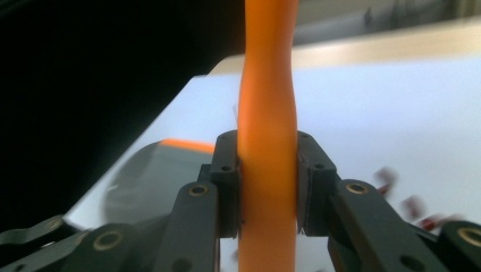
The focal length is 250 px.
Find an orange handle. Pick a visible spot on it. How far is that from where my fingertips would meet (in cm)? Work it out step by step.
Where the fingertips would meet: at (259, 154), depth ≈ 11.2 cm
Orange handle: at (268, 124), depth ≈ 8.2 cm
Ahead = object depth - fingertip depth = 8.2 - 11.2 = -3.0 cm
Right of the fingertips ≈ 0.0 cm
Down from the fingertips ≈ -1.2 cm
Straight-line distance = sqrt(ahead^2 + right^2 + down^2) = sqrt((-3.0)^2 + 0.0^2 + (-1.2)^2) = 3.2 cm
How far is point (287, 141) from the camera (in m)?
0.08
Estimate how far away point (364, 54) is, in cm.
35.3
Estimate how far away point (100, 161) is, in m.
0.59
